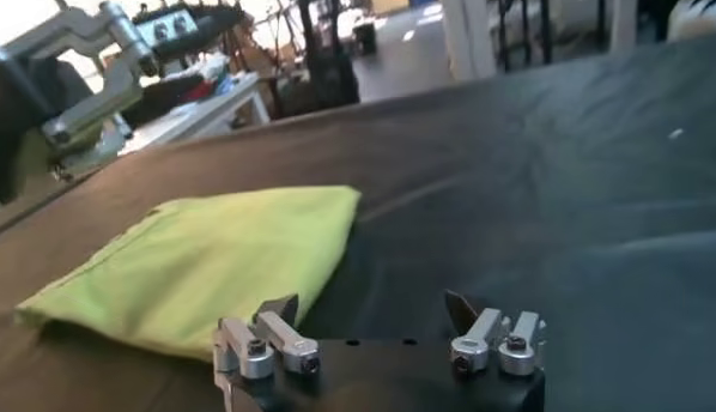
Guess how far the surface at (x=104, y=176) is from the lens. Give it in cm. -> 75.3 centimeters
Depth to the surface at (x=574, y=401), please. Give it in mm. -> 183 millimeters
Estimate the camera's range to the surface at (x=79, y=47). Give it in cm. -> 16.6 centimeters
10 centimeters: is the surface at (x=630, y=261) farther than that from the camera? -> Yes
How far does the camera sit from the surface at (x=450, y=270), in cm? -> 27.9 centimeters
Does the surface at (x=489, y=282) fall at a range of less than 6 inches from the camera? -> No
